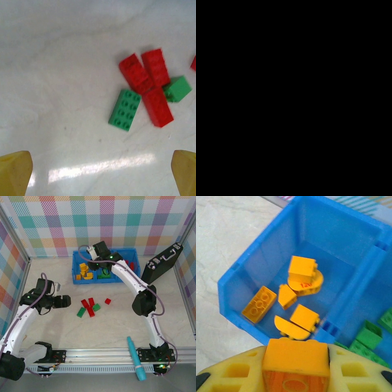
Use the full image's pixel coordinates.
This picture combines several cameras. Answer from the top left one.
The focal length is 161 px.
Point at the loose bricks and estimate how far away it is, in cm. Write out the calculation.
Pixel: (153, 102)
Edges: (150, 89), (164, 125)
Apparent size = √((164 - 150)² + (125 - 89)²) = 39 px
Real size ≈ 6.7 cm
Distance = focal length × real size / apparent size = 161 × 6.7 / 39 = 27.7 cm
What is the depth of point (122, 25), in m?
0.281
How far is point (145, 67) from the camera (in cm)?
28.7
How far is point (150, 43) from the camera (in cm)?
29.5
